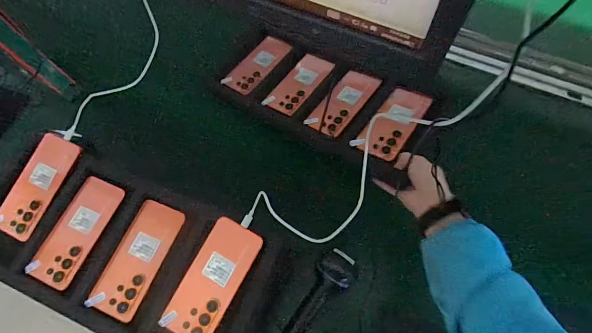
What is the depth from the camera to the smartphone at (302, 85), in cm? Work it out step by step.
Opposite edges: (322, 59), (276, 110)
Actual size across the view ≈ 14.4 cm
Apparent size = √((322 − 276)² + (110 − 59)²) = 69 px
Focal length ≈ 340 px
Distance = focal length × actual size ÷ apparent size = 340 × 14.4 ÷ 69 = 71.0 cm
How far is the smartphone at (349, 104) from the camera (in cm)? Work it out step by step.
Opposite edges: (368, 75), (321, 132)
Actual size across the view ≈ 14.5 cm
Apparent size = √((368 − 321)² + (132 − 75)²) = 74 px
Distance = focal length × actual size ÷ apparent size = 340 × 14.5 ÷ 74 = 66.6 cm
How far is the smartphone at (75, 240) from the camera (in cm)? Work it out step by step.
Opposite edges: (107, 182), (43, 282)
Actual size across the view ≈ 18.7 cm
Apparent size = √((107 − 43)² + (282 − 182)²) = 119 px
Distance = focal length × actual size ÷ apparent size = 340 × 18.7 ÷ 119 = 53.4 cm
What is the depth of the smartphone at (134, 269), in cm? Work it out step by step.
Opposite edges: (167, 206), (106, 314)
Actual size across the view ≈ 18.8 cm
Apparent size = √((167 − 106)² + (314 − 206)²) = 124 px
Distance = focal length × actual size ÷ apparent size = 340 × 18.8 ÷ 124 = 51.5 cm
